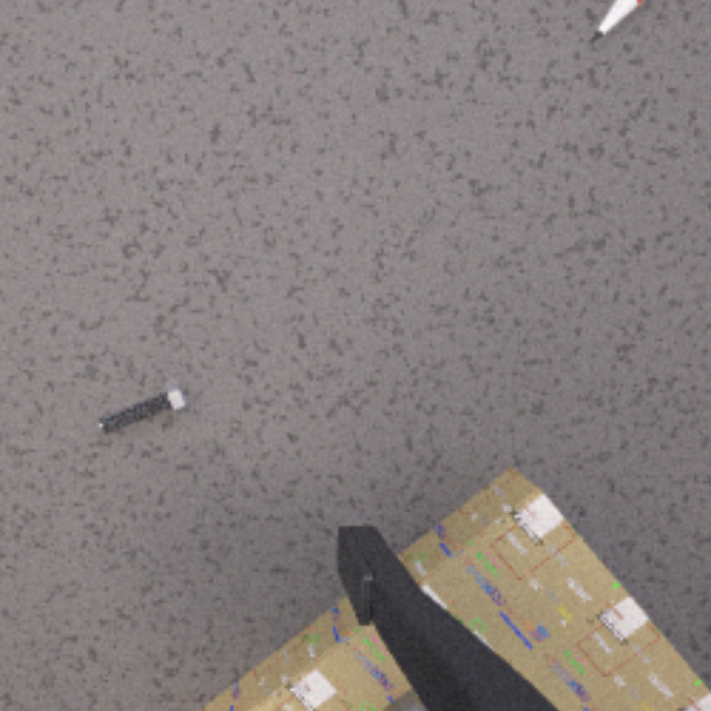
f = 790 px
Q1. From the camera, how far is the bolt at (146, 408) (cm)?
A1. 31.0cm.

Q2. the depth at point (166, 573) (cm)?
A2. 33.3cm.

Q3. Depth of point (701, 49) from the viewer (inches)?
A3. 13.4in.

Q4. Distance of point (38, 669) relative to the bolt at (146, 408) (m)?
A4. 0.136m.

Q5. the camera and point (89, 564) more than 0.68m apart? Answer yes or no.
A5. No.

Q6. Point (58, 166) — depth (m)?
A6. 0.296m.

